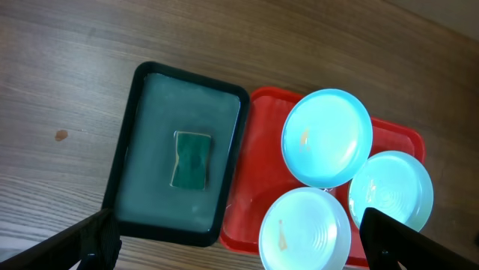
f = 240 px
Prompt: How far off is the red tray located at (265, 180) from the hand's fingertips in cm? Tell me briefly.
Response: About 36.0 cm straight-line.

Prompt: 20 cm forward along the gripper axis — would that still leave it short of the sponge?
Response: yes

Prompt: Identify whether the sponge is left or right of the gripper in the image. Tell me briefly.
Response: Hmm, left.

